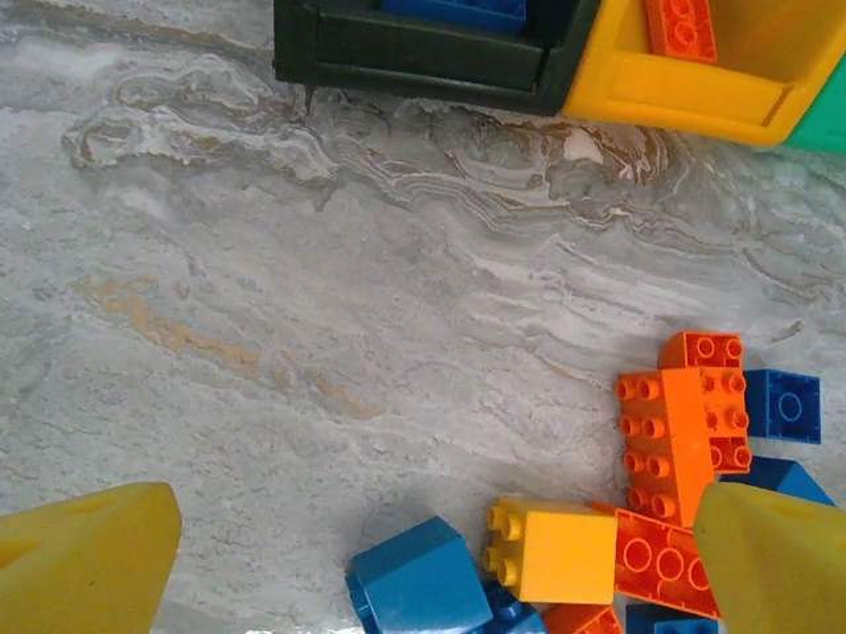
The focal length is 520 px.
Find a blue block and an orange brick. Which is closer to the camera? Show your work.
Blue block: pixel (415, 581), depth ≈ 17.7 cm
Orange brick: pixel (662, 423), depth ≈ 21.5 cm
Depths: 17.7 < 21.5
Answer: blue block
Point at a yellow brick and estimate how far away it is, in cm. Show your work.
Pixel: (550, 551)
Opposite edges: (488, 547), (614, 555)
Size in pixels = √((614 − 488)² + (555 − 547)²) = 126 px
Physical size ≈ 4.8 cm
Depth = focal length × physical size / size in pixels = 520 × 4.8 / 126 = 19.8 cm
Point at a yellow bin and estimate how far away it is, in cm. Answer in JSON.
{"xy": [780, 46], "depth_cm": 24.5}
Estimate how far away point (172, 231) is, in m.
0.20
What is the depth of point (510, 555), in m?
0.20
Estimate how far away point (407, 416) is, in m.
0.22
